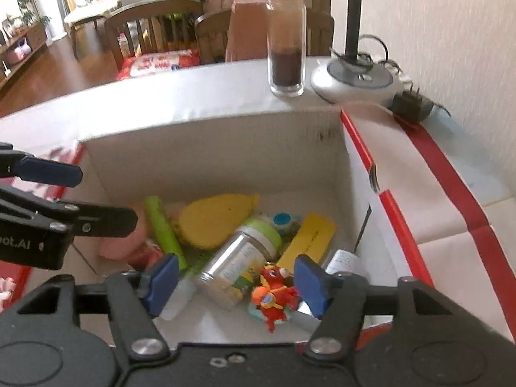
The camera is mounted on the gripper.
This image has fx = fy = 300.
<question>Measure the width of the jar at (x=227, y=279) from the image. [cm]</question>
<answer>4.0 cm</answer>
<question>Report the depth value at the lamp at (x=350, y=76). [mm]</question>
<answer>487 mm</answer>
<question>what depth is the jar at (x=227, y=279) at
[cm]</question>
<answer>23.7 cm</answer>
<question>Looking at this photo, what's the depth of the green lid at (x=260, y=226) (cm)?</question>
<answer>26.9 cm</answer>
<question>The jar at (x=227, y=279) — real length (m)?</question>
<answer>0.082 m</answer>
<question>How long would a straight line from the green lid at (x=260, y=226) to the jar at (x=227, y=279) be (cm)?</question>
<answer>5.9 cm</answer>
